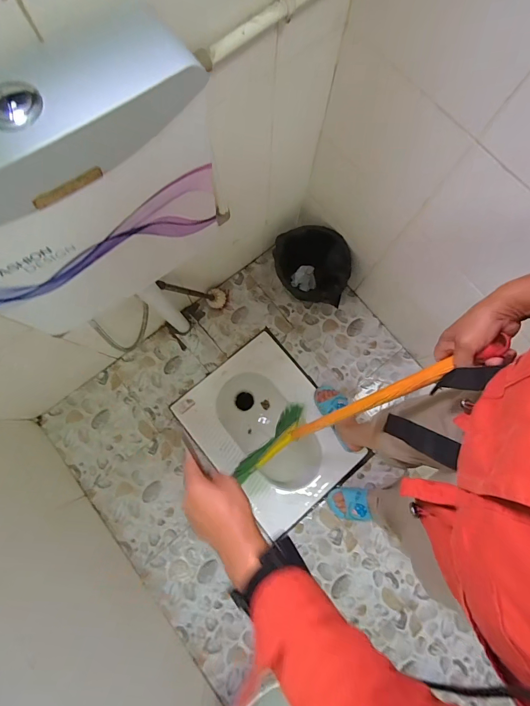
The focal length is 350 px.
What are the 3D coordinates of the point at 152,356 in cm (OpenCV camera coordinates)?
(-39.9, 0.9, 123.6)

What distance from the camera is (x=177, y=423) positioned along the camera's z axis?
1.213 m

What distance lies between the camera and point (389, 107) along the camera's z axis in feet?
2.359

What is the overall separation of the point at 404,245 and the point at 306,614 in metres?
0.826

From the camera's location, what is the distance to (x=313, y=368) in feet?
4.143

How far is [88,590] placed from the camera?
100.9 cm

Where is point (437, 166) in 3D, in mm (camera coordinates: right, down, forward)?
(396, -429, 797)

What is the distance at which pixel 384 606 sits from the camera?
1157 mm

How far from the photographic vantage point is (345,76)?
0.688 meters

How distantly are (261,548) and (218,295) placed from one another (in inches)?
37.21

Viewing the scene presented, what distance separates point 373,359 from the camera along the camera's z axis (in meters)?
1.270

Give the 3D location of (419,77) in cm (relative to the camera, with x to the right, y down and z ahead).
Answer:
(26.0, -46.6, 57.8)

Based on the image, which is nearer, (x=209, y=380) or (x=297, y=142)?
(x=297, y=142)

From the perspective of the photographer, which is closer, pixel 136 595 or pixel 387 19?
pixel 387 19

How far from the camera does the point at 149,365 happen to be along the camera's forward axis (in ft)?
4.038

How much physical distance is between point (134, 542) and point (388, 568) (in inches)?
32.53

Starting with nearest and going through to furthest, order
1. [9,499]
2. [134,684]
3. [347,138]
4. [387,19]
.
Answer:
[387,19] → [347,138] → [134,684] → [9,499]

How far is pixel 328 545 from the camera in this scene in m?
1.183

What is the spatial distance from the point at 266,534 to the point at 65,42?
123.7 centimetres

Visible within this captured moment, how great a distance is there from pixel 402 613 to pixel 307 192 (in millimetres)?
1340

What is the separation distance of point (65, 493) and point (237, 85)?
1.222 meters

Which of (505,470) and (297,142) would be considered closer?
(505,470)

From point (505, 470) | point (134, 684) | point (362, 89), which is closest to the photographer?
point (505, 470)
